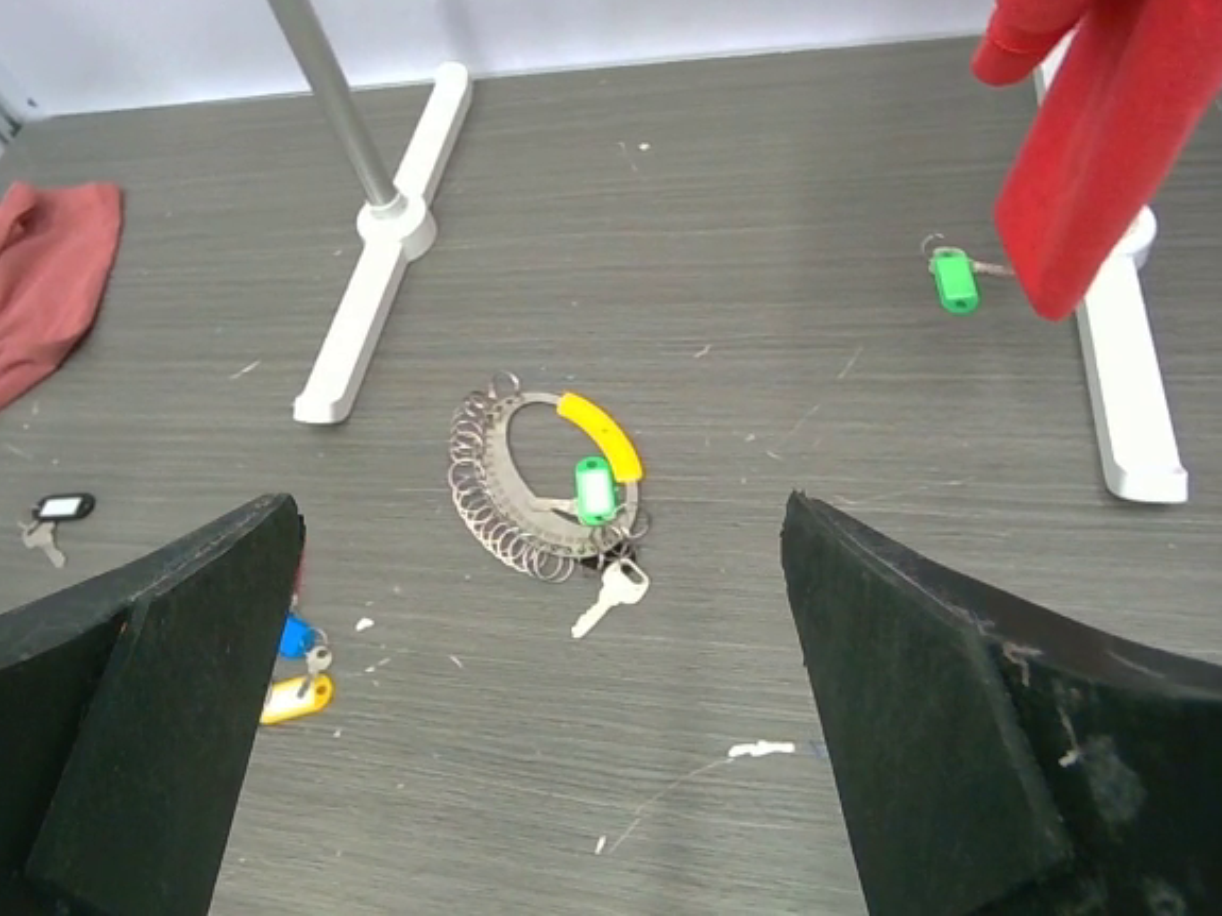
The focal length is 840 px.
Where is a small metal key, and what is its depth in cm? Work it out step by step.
Pixel: (625, 585)
Opposite edges: (571, 635), (639, 567)
Size in pixels = sqrt((639 - 571)^2 + (635 - 567)^2) = 96 px
Actual size ≈ 5.4 cm
Depth = focal length * actual size / size in pixels = 840 * 5.4 / 96 = 47.2 cm
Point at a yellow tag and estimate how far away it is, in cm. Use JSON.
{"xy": [285, 704], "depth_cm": 47.5}
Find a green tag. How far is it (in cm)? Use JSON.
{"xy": [955, 279], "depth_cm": 52.5}
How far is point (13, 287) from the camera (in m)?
0.73
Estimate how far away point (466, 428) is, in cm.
55.4
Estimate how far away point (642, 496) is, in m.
0.50
